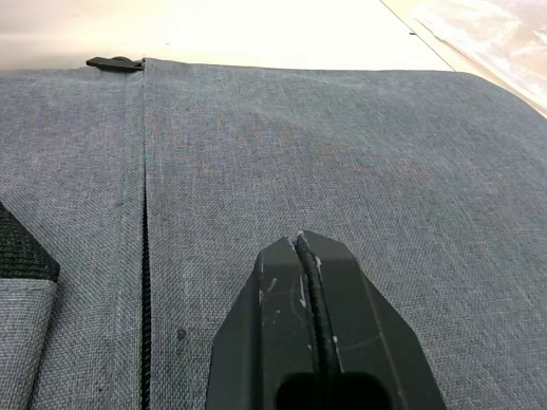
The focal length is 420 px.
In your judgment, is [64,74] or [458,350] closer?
[458,350]

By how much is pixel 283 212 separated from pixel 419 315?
0.142ft

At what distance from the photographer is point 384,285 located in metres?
0.101

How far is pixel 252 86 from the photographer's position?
0.173 meters

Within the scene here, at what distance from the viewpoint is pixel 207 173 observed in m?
0.121

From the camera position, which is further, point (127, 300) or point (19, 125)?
point (19, 125)

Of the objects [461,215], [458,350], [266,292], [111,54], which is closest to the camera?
[266,292]

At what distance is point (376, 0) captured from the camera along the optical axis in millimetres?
341

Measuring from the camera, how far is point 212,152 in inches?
5.05

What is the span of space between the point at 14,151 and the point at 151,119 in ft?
0.141

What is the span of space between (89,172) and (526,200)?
0.450 ft

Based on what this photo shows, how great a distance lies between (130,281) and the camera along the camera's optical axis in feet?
0.304

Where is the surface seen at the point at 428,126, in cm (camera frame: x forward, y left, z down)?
(16.3, -6.0, -3.0)

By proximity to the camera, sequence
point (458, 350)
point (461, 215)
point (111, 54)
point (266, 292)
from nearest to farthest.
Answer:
point (266, 292) < point (458, 350) < point (461, 215) < point (111, 54)

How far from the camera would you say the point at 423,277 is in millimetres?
105

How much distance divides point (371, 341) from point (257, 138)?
0.294 ft

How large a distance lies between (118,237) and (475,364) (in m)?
0.088

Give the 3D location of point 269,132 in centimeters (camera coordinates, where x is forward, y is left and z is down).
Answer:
(14.2, 0.1, -2.5)

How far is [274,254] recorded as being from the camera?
0.078 metres

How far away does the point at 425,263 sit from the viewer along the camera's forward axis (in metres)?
0.109

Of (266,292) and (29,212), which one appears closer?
(266,292)

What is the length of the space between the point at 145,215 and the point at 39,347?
43 mm

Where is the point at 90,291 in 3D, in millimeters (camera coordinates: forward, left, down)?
(90, 41, 19)
